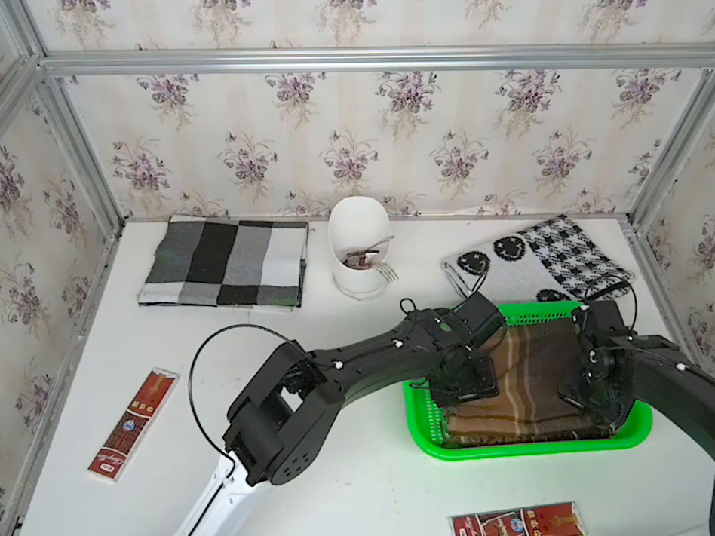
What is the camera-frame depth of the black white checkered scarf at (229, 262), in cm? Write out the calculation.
Opposite edges: (154, 262), (304, 262)
Real size ≈ 30.7 cm
Size in the image = 304 - 154 = 150 px
Focal length ≈ 550 px
Distance from the camera = focal length × real size / size in the image = 550 × 30.7 / 150 = 112.6 cm
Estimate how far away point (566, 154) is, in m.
1.17
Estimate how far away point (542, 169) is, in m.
1.20
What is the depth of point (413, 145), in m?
1.15
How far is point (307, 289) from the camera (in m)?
1.11
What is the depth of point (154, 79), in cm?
101.4
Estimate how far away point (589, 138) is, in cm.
113.7
